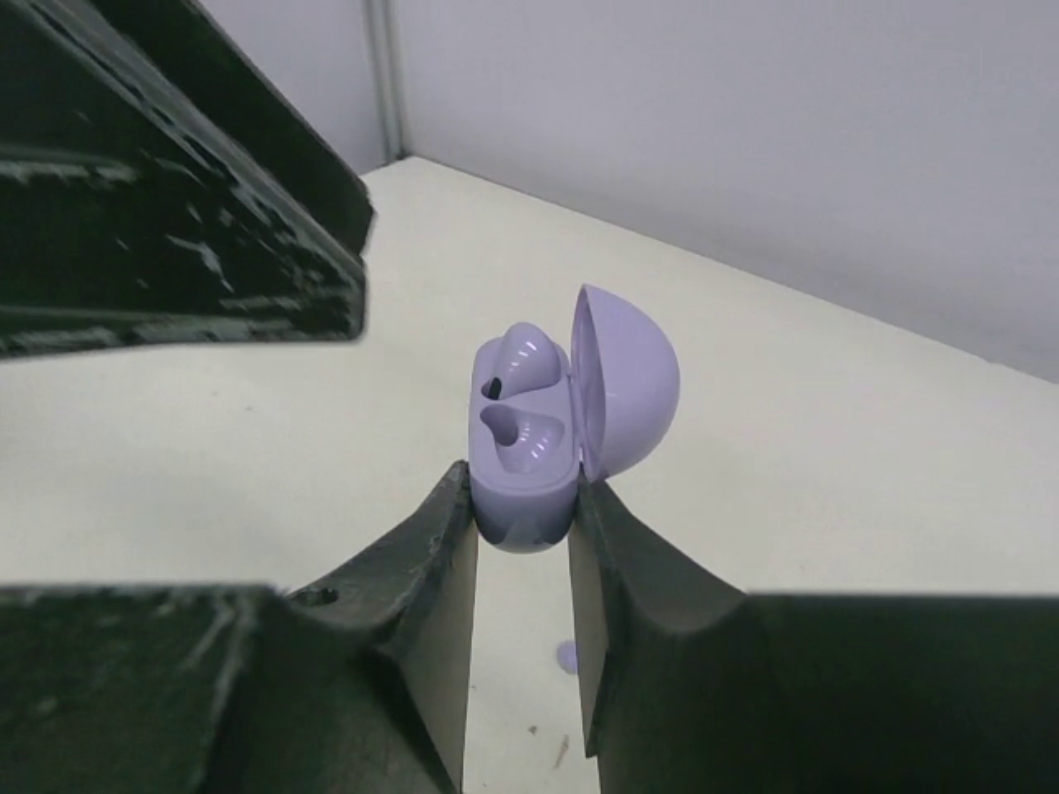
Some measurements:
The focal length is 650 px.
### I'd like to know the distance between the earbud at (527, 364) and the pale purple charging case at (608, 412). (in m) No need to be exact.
0.03

